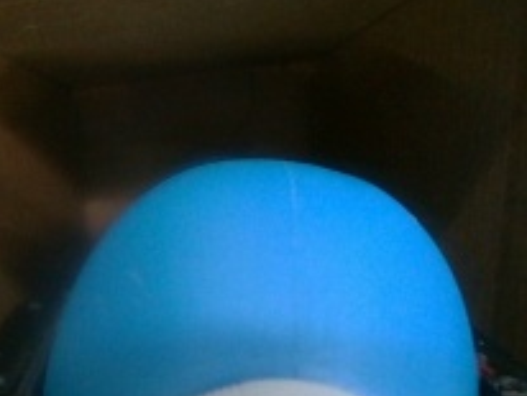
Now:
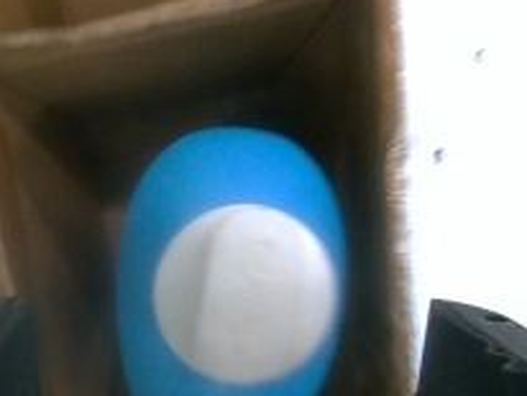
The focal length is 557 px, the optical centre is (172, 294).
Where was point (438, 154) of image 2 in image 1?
hidden
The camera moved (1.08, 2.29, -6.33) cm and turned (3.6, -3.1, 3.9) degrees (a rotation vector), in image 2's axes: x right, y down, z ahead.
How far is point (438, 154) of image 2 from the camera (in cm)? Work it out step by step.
Match in image 1: hidden, so can't triangulate
Estimated depth ~ 28.1 cm
